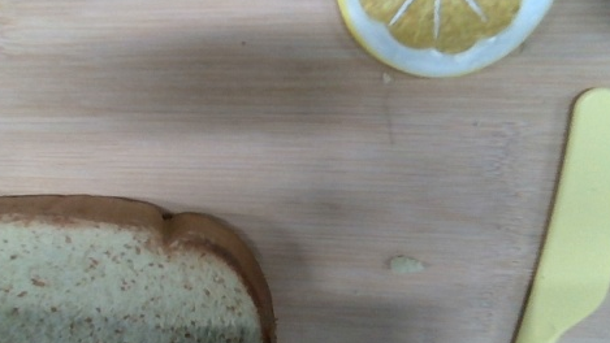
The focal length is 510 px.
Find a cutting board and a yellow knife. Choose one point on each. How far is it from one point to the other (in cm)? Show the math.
Cutting board: pixel (115, 37), depth ≈ 15.3 cm
Yellow knife: pixel (578, 260), depth ≈ 15.5 cm
Offset across the image ≈ 15.9 cm
Depth offset = 15.5 - 15.3 = 0.2 cm
Distance = √(offset across the image² + depth offset²) = √(15.9² + 0.2²) = 15.9 cm
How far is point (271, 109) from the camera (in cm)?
15.4
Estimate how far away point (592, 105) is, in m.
0.138
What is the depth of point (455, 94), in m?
0.144
